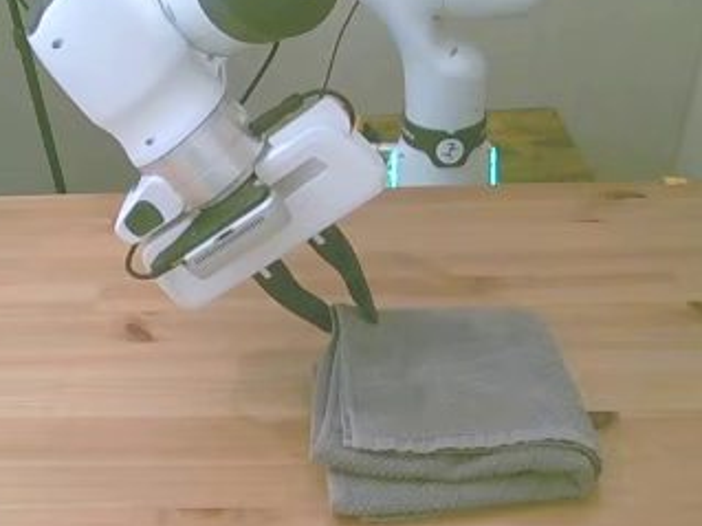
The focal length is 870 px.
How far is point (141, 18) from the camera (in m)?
0.569
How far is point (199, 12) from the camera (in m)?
0.571
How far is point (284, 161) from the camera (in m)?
0.623
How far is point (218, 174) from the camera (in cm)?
60.6
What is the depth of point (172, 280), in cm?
68.4
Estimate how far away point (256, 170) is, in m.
0.628
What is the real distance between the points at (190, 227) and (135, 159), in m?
0.073
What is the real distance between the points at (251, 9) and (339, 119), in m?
0.114
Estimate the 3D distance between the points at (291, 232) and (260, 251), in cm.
3.0
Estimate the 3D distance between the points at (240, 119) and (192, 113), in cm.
4.1
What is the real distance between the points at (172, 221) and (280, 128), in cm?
10.6
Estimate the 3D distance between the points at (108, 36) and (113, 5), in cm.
2.0
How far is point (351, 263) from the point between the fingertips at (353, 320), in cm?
6.2
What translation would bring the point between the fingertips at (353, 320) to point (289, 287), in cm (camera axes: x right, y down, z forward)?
-5.2, -2.9, -2.9
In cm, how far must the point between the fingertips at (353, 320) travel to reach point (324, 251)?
7.9
